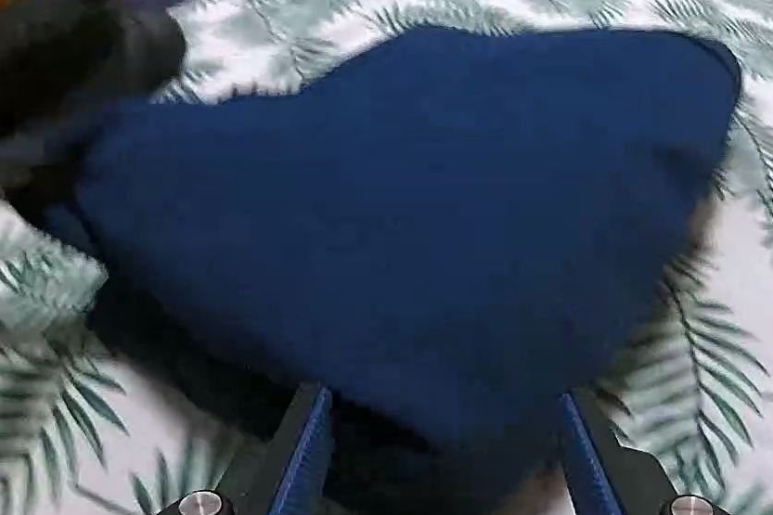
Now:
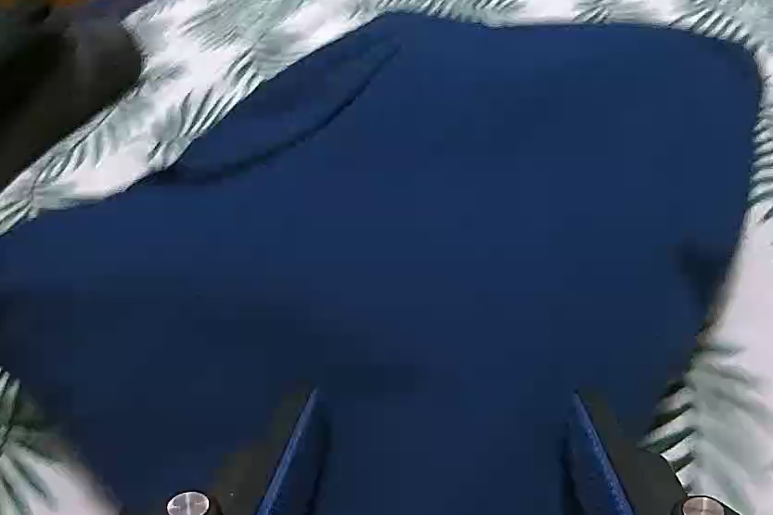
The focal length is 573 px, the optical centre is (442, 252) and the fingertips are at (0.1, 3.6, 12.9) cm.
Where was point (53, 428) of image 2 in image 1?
[116, 358]
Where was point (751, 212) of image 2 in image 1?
[733, 204]
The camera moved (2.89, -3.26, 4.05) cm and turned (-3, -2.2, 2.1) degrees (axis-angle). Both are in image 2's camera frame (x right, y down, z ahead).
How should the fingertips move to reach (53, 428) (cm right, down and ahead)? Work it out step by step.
Same point in image 1: (116, 358)
Lens distortion: too large to triangulate
Depth by eye ~ 19.2 cm
Right of the camera ~ -16.4 cm
Down from the camera ~ 7.4 cm
Offset = (right, down, depth) - fingertips = (-16.4, 7.4, 19.2) - (0.1, 3.6, 12.9) = (-16.5, 3.8, 6.3) cm
Between the fingers? no
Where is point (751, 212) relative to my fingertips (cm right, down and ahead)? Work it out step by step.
Same point in image 1: (733, 204)
Lens distortion: too large to triangulate
Depth by eye ~ 27.2 cm
Right of the camera ~ 16.4 cm
Down from the camera ~ -2.1 cm
Offset = (right, down, depth) - fingertips = (16.4, -2.1, 27.2) - (0.1, 3.6, 12.9) = (16.3, -5.7, 14.3) cm
Between the fingers? no
